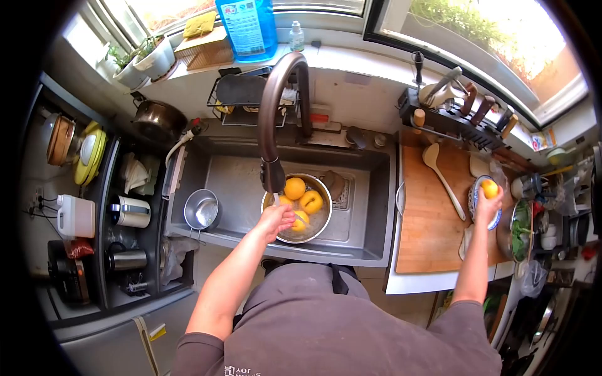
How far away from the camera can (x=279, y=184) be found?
1.220ft

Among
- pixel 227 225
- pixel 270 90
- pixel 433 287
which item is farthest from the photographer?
pixel 227 225

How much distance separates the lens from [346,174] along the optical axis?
800 mm

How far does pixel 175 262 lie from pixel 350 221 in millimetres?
1145

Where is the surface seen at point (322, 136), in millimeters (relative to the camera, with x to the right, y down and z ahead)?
(32, -184, 621)

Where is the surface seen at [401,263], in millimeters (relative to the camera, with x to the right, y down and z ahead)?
(273, 220, 522)

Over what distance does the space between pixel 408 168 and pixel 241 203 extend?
664 mm

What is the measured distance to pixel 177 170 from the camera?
596 mm

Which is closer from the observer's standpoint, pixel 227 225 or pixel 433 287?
pixel 433 287

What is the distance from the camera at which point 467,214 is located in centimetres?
52.6

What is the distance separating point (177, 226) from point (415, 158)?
0.870 metres

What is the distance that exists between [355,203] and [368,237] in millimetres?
152

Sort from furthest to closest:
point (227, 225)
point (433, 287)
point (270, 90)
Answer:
point (227, 225) > point (433, 287) > point (270, 90)

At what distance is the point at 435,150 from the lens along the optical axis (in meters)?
0.539

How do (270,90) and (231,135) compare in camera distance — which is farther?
(231,135)

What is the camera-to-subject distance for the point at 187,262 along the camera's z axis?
117.9 cm

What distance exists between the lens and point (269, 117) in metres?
0.243

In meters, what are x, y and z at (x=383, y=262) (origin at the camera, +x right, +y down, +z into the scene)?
(0.223, 0.223, 0.549)

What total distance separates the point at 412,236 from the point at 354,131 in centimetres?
37.6

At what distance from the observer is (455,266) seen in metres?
0.509

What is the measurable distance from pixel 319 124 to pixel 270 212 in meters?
0.315

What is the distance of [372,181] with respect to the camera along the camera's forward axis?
77.8 cm
